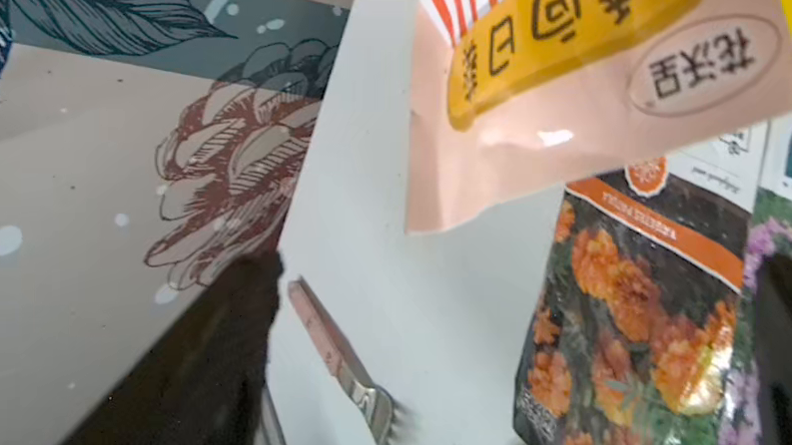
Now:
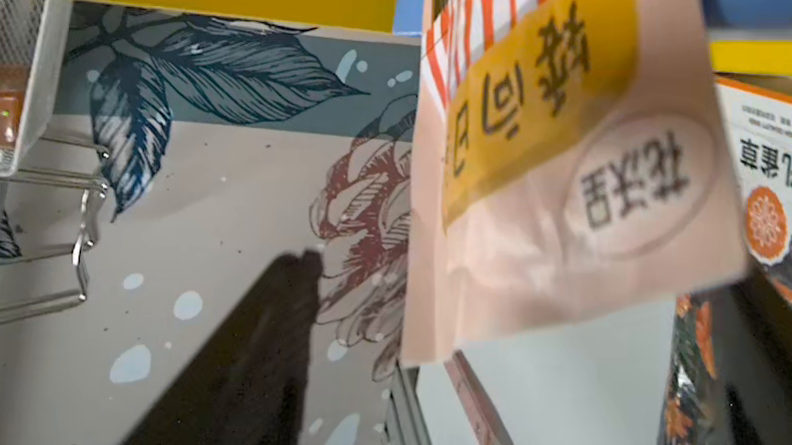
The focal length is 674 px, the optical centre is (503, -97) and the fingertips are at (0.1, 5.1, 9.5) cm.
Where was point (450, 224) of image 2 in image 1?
[483, 114]
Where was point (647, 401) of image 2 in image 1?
[518, 318]
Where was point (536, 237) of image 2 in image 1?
[594, 110]
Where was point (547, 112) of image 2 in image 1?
[610, 21]
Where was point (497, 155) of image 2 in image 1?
[551, 54]
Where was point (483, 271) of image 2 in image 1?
[529, 141]
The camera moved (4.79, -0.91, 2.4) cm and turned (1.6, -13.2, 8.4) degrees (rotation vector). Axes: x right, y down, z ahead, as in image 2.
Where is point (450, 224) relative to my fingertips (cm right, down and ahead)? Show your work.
Match in image 1: (483, 114)
Lens distortion: small
Without the rotation = (483, 114) rotated by (-1.6, 13.2, -8.4) degrees = (674, 130)
Shift in x = 674 - 450 = 224 px
Pixels from centre = 674 - 503 = 171 px
Depth = (focal length * move right - pixels from centre * move ahead) / shift = (674 * 4.79 - 171 * 2.4) / 224 = (3228.46 - 410.4) / 224 = 2818.06 / 224 = 12.6 cm
Right of the camera: about -1.0 cm
Down from the camera: about 5.6 cm
Offset = (right, down, depth) - fingertips = (-1.0, 5.6, 12.6) - (0.1, 5.1, 9.5) = (-1.1, 0.5, 3.1) cm
Between the fingers? no
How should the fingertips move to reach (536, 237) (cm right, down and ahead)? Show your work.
Match in image 1: (594, 110)
Lens distortion: small
Without the rotation = (594, 110) rotated by (-1.6, 13.2, -8.4) degrees = (795, 117)
Shift in x = 795 - 536 = 259 px
Pixels from centre = 795 - 503 = 292 px
Depth = (focal length * move right - pixels from centre * move ahead) / shift = (674 * 4.79 - 292 * 2.4) / 259 = (3228.46 - 700.8) / 259 = 2527.66 / 259 = 9.8 cm
Right of the camera: about 0.5 cm
Down from the camera: about 4.5 cm
Offset = (right, down, depth) - fingertips = (0.5, 4.5, 9.8) - (0.1, 5.1, 9.5) = (0.4, -0.6, 0.3) cm
Between the fingers? yes
